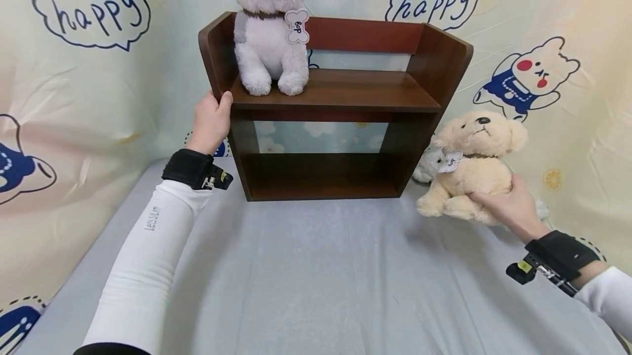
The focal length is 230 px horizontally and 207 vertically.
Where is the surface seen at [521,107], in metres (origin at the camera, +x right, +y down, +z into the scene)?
(0.515, -0.204, 0.608)

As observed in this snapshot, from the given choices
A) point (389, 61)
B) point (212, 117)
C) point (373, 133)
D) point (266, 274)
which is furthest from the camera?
point (373, 133)

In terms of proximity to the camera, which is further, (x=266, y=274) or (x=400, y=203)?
(x=400, y=203)

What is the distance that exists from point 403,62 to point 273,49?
33.1 cm

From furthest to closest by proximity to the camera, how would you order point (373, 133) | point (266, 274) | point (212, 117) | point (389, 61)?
point (373, 133) > point (389, 61) > point (266, 274) > point (212, 117)

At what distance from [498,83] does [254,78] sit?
628 mm

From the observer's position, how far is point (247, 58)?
372 millimetres

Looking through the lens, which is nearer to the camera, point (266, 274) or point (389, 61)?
point (266, 274)

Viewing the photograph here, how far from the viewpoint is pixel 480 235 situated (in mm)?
564

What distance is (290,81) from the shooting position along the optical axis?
39.8 centimetres

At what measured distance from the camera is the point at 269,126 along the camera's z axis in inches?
26.19

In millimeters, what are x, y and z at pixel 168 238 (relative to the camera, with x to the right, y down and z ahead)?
(-190, 83, 282)

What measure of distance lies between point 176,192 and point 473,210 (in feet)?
1.487

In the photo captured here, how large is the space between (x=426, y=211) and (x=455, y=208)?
5.0 centimetres

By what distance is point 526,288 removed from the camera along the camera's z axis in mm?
474

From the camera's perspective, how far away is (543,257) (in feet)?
1.054

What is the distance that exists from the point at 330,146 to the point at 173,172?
49.2 centimetres

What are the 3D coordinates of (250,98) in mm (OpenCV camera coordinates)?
(-130, -154, 408)

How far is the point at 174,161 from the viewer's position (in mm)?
310

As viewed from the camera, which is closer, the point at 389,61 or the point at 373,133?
the point at 389,61

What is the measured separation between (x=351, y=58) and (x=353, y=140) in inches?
10.30

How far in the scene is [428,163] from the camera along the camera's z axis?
0.658 m

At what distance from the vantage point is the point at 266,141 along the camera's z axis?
0.702m
